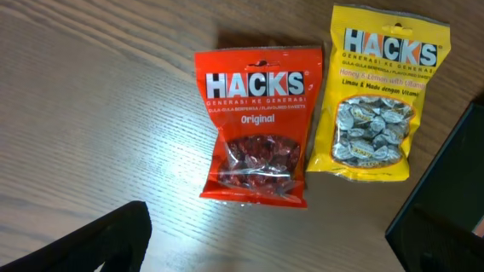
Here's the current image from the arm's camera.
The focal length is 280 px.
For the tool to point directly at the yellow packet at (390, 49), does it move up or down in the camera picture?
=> Up
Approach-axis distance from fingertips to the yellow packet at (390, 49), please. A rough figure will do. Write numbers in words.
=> Eighteen centimetres
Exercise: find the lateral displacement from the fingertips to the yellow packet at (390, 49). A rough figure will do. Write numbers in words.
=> Eleven centimetres right
